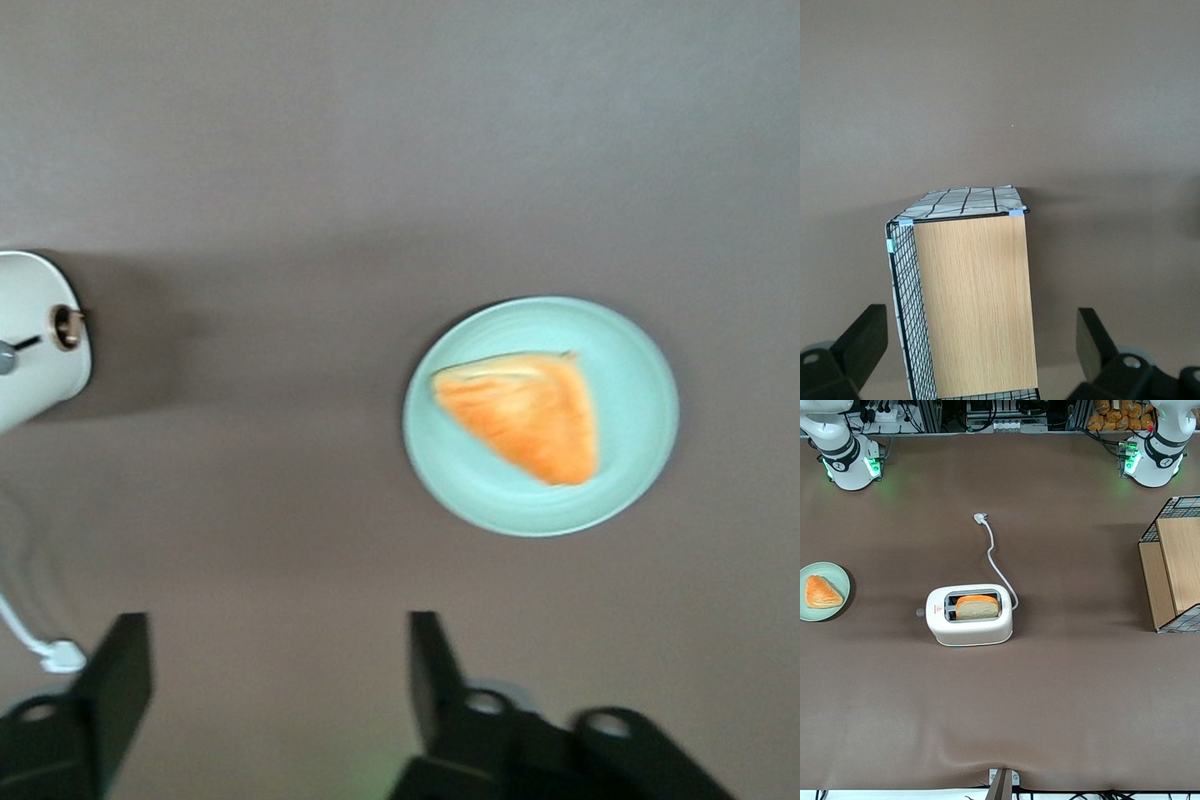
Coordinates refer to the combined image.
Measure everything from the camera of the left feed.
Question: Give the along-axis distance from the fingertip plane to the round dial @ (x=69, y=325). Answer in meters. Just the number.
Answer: 0.383

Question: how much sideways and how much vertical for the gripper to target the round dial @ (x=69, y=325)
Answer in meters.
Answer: left by 0.202 / up by 0.067

